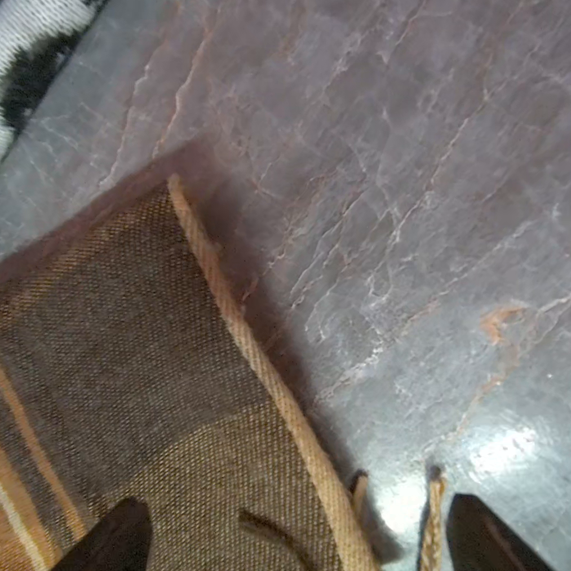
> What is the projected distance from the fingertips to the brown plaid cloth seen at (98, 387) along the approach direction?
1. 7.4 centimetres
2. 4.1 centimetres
1
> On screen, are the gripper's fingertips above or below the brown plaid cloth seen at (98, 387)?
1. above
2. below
2
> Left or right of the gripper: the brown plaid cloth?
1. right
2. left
2
